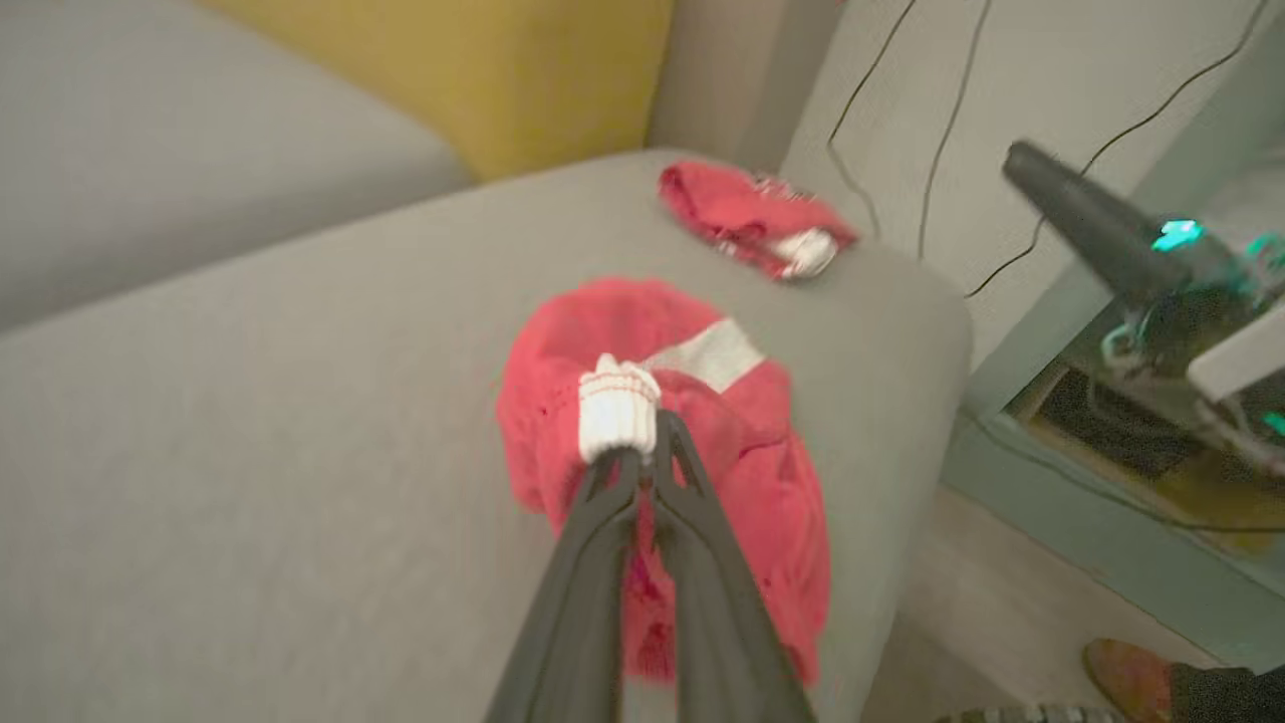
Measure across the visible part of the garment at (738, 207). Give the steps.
Real span ≈ 18.2 cm
Endpoints: (665, 170), (833, 257)
Apparent span = √((833 − 665)² + (257 − 170)²) = 189 px
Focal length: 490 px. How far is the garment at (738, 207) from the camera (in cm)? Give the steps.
Distance from the camera = focal length × real span / apparent span = 490 × 18.2 / 189 = 47.2 cm
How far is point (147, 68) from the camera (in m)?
0.497
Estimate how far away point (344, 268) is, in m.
0.324
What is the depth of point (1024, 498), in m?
0.812
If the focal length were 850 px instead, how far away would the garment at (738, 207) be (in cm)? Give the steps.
Distance from the camera = focal length × real span / apparent span = 850 × 18.2 / 189 = 81.9 cm
